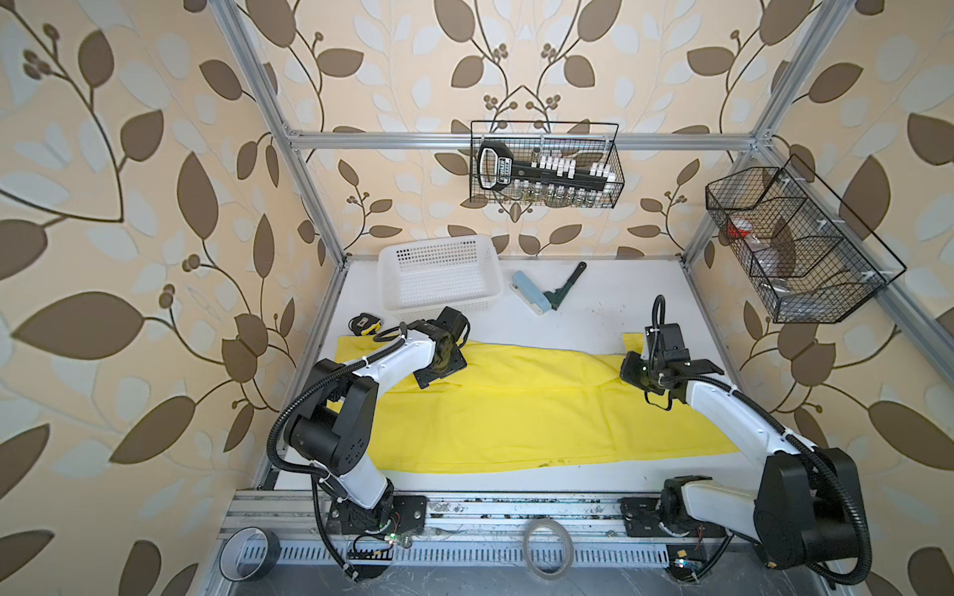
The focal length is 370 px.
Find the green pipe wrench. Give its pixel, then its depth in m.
(556, 297), 1.109 m
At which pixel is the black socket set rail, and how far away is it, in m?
(497, 168), 0.866 m
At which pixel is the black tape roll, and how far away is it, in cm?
(272, 553), 72.2 cm
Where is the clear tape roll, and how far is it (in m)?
(534, 569), 0.664 m
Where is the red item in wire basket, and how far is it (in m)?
(743, 228), 0.824 m
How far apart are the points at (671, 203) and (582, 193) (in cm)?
39.5
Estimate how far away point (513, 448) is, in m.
0.840
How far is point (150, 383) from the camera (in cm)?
58.7
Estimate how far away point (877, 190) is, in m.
0.648
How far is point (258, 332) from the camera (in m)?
0.869
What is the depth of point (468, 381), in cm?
92.8
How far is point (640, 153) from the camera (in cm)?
98.6
